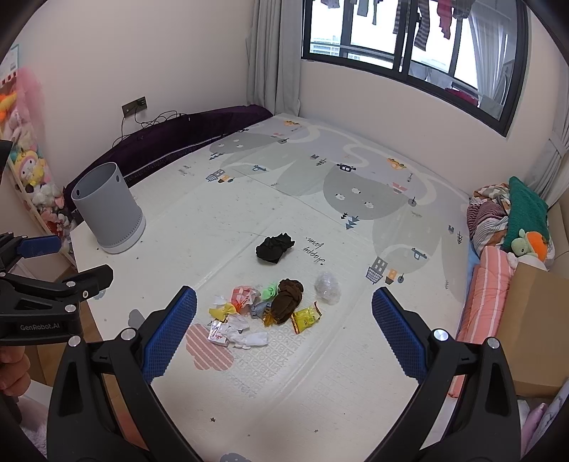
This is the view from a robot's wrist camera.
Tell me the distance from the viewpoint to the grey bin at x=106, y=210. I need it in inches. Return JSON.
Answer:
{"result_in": 22.1}
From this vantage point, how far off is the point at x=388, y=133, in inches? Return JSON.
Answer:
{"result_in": 48.7}
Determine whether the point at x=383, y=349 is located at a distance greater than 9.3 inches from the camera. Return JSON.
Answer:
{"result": true}
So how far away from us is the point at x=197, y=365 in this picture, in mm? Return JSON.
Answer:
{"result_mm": 464}
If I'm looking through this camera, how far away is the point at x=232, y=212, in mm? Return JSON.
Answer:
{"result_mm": 829}
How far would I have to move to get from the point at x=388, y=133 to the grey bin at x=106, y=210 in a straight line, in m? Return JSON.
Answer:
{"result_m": 1.562}
